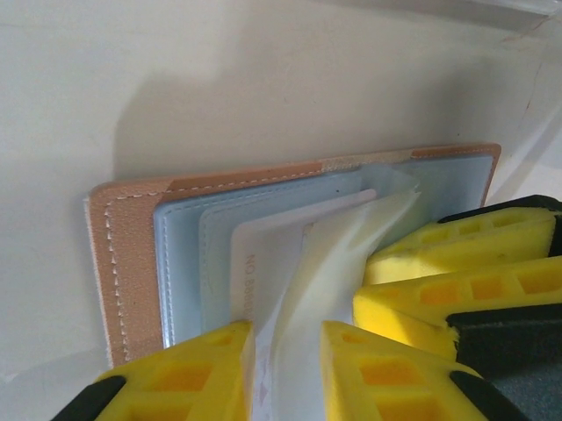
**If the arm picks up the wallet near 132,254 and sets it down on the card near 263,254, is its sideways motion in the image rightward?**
yes

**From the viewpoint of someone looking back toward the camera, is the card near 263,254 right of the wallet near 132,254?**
no

